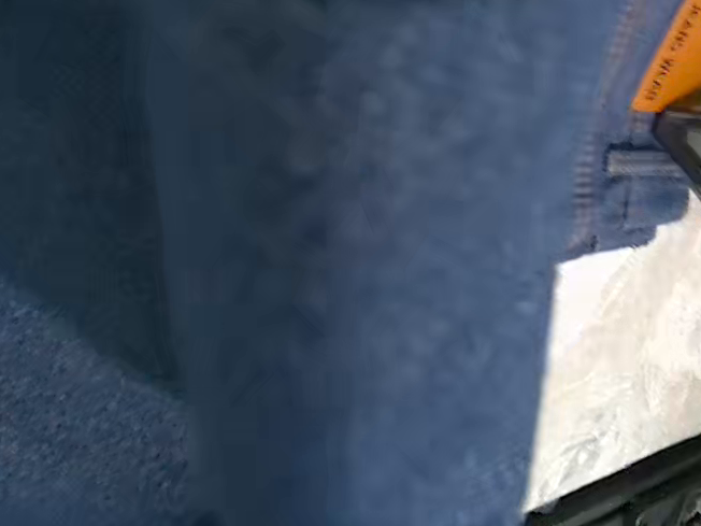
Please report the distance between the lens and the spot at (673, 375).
48.1 centimetres
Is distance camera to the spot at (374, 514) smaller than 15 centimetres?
Yes
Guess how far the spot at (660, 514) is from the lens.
50.9 centimetres
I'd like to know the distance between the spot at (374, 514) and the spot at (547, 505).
41.5 centimetres
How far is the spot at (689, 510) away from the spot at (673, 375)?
10.4 centimetres
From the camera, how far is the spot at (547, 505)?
46.4 centimetres
